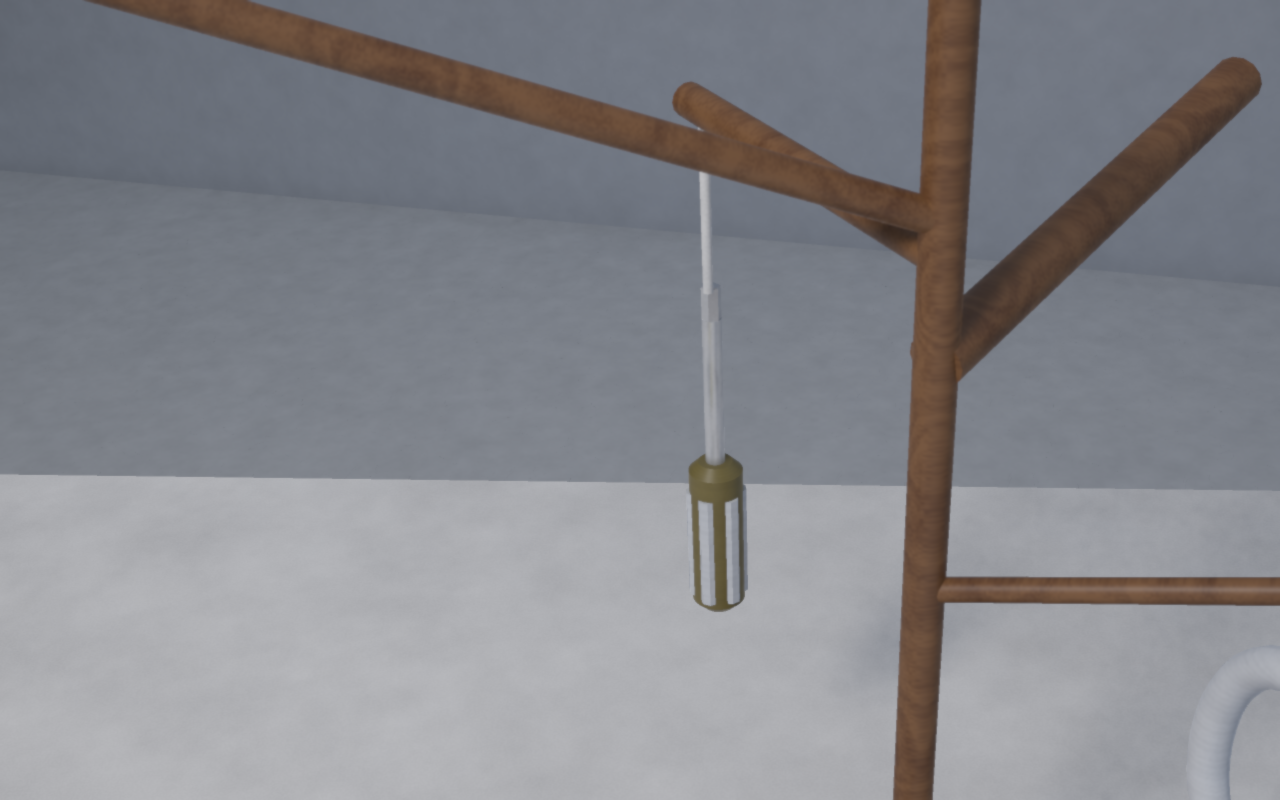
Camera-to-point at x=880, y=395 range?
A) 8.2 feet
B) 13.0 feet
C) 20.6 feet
A)
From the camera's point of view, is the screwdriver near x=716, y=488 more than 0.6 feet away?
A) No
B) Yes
B)
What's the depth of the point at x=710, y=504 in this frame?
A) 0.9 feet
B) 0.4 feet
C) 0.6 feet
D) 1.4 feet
D)
